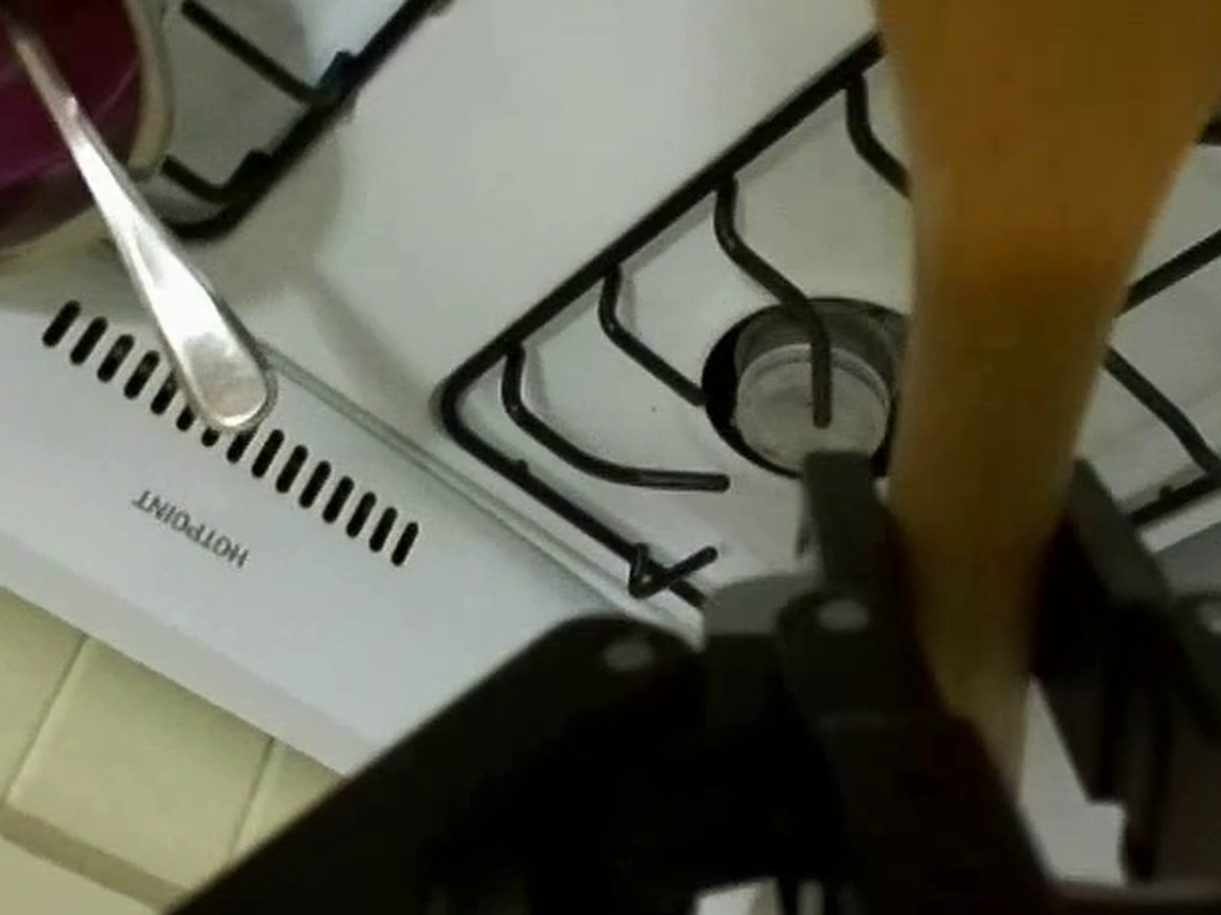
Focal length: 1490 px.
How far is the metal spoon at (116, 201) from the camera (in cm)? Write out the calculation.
True span ≈ 12.0 cm
Edge pixels: (6, 22), (256, 429)
Span in the image = √((256 − 6)² + (429 − 22)²) = 478 px
Depth = focal length × true span ÷ span in the image = 1490 × 12.0 ÷ 478 = 37.4 cm
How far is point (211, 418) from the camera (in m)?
0.383
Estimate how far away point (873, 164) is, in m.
0.487
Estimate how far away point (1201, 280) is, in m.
0.513
